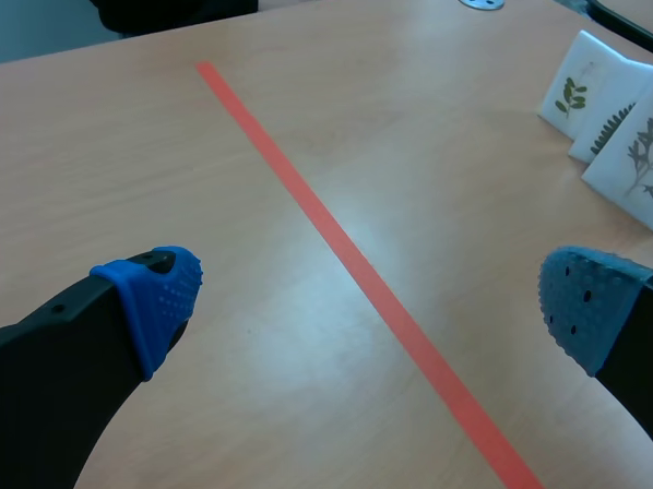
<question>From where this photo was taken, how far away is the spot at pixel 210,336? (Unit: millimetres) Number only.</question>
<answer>299</answer>
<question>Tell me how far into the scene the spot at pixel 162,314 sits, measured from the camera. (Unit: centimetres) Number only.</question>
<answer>9.6</answer>
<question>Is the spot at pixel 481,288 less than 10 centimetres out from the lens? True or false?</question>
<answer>false</answer>
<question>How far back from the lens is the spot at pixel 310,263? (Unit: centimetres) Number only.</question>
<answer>33.7</answer>
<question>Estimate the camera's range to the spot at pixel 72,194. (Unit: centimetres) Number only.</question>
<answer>36.5</answer>
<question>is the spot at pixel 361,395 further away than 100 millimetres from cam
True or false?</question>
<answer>true</answer>
